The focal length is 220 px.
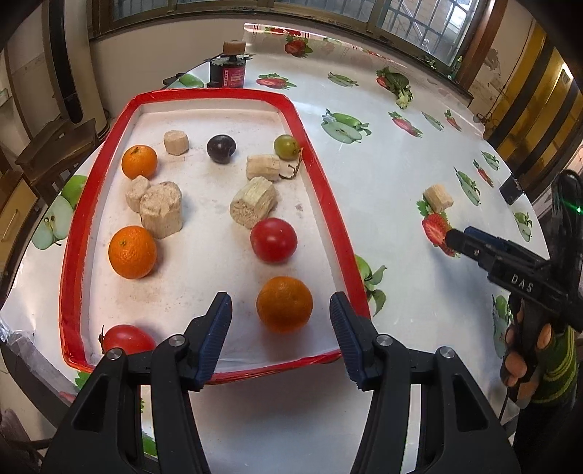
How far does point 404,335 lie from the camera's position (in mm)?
153

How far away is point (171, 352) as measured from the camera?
6.7cm

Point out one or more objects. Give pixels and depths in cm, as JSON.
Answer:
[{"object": "dark plum", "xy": [221, 148], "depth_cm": 19.0}, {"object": "green grape", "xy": [286, 147], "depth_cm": 21.0}, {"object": "red-rimmed tray", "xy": [320, 190], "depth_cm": 18.8}, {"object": "tomato", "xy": [274, 240], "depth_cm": 14.5}, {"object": "dark red jar", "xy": [228, 71], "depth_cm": 26.2}]

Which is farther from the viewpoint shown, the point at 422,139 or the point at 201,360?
the point at 422,139

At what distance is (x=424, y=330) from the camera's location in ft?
0.52

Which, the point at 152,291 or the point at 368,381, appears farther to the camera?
the point at 152,291

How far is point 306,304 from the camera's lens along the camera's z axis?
0.13 meters

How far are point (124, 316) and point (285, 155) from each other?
200mm

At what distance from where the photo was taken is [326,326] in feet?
0.49

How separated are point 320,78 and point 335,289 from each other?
0.46 meters

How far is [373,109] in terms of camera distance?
0.36 meters

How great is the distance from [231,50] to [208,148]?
0.643 ft

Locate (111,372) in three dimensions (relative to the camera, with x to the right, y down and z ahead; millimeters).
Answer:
(-60, 47, 52)

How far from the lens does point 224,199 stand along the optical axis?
0.605 ft

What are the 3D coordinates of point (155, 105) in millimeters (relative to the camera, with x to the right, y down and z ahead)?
(-163, -174, 221)

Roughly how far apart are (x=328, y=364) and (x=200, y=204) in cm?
15.8

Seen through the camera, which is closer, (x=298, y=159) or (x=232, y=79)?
(x=298, y=159)

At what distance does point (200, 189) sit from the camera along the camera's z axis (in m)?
0.18
